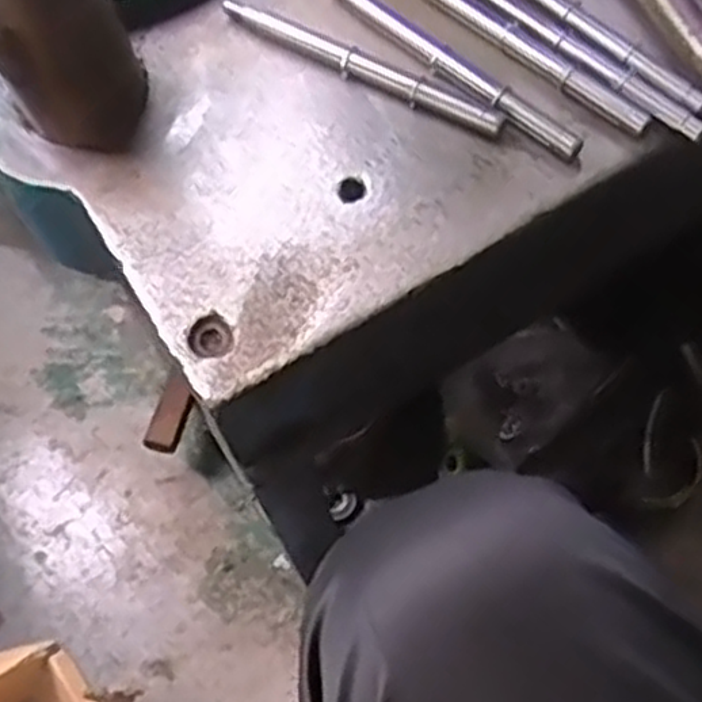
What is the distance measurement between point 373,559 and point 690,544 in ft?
1.755

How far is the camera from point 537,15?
19.81 inches

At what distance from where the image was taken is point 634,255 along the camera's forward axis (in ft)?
2.849

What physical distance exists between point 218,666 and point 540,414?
34.8 centimetres

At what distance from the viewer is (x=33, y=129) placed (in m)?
0.501

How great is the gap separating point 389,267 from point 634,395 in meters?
0.458

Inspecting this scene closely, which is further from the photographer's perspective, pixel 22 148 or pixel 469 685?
pixel 22 148

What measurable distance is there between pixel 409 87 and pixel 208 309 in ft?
0.509

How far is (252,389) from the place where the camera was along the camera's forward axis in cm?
44.1

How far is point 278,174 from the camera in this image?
485mm

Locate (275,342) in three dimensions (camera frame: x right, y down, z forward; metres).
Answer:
(-0.035, -0.004, 0.446)

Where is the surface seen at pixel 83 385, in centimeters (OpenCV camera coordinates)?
(-25.8, 3.4, 92.6)

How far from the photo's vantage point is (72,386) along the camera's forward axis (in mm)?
928

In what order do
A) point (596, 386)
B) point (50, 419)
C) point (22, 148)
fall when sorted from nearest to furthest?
point (22, 148)
point (596, 386)
point (50, 419)

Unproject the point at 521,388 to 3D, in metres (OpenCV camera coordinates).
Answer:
(0.150, 0.033, 0.838)

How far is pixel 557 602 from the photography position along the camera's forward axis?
343mm

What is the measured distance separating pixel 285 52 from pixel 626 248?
0.455 metres

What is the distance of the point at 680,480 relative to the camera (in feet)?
2.629

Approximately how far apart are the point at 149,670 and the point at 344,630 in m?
0.503

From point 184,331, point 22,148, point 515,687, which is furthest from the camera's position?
point 22,148

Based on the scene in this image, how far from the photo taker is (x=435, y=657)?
13.45 inches

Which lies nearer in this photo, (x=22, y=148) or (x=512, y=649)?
(x=512, y=649)
